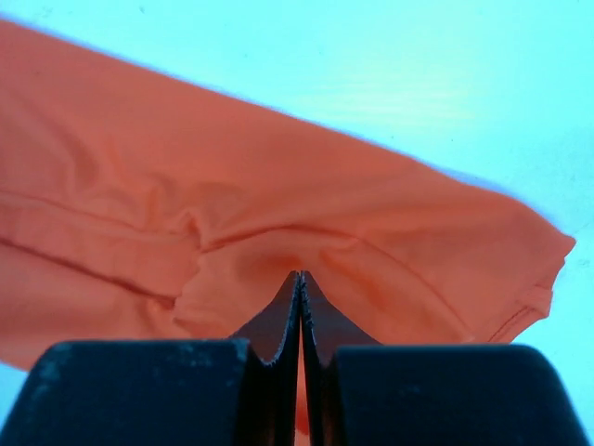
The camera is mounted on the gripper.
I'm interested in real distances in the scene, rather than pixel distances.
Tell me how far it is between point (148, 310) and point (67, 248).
2.8 inches

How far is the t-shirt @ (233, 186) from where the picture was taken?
8.9 inches

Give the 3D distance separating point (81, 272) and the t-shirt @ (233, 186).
4.9 inches

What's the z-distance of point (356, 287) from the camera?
8.7 inches

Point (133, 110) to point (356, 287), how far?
6.9 inches

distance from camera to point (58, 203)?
9.3 inches

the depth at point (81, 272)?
9.8 inches

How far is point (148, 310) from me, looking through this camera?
9.8 inches

